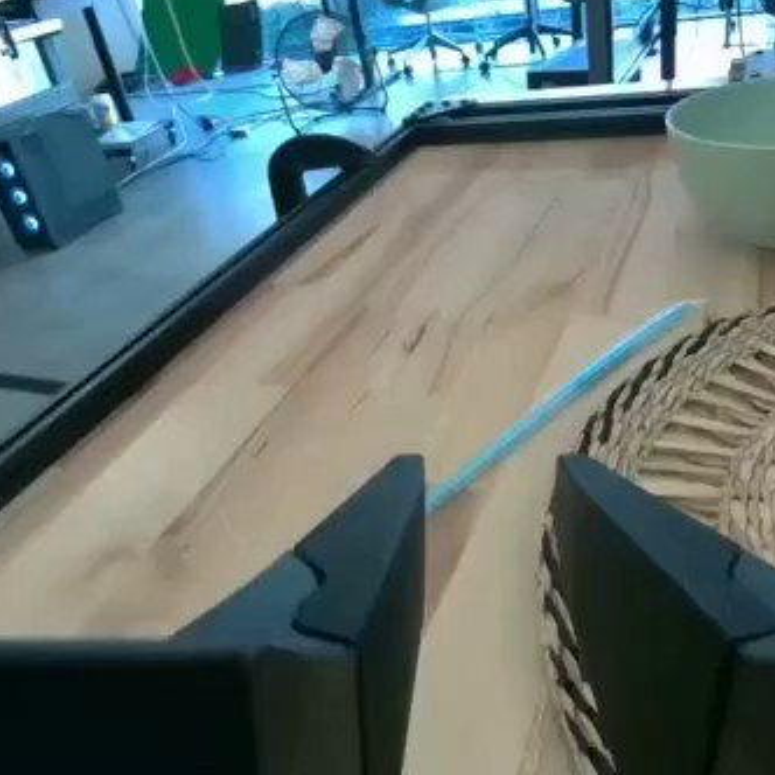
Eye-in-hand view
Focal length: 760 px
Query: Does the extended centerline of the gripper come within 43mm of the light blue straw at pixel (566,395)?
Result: nope
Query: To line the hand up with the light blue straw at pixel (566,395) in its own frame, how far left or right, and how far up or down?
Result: It's 56mm to the right and 82mm down.
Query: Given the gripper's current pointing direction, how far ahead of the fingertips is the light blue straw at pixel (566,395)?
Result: 235mm more.
